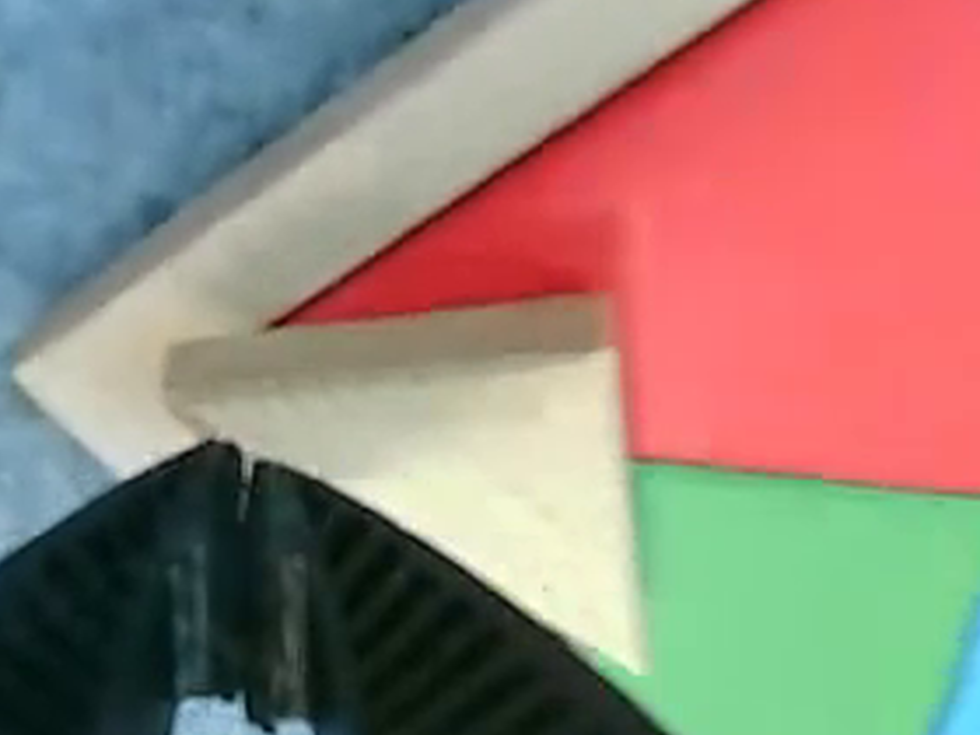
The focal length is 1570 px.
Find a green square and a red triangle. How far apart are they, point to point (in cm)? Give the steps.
Green square: at (813, 603), depth ≈ 13.9 cm
Red triangle: at (834, 215), depth ≈ 12.0 cm
Difference across the image ≈ 3.5 cm
Depth difference = 13.9 − 12.0 = 1.9 cm
Total distance = √(difference across the image² + depth difference²) = √(3.5² + 1.9²) = 4.0 cm
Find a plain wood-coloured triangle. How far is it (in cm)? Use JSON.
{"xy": [470, 425], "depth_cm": 12.2}
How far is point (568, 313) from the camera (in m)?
0.123
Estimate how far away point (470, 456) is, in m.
0.123
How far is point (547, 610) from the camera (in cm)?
13.6
